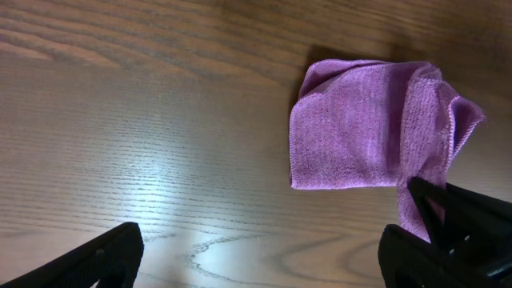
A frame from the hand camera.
Along where the gripper points, the separation between its tips and the purple terry cloth located at column 382, row 121 is 20.2 centimeters.
The side offset from the fingertips to the purple terry cloth located at column 382, row 121 works out to 14.0 centimeters right.
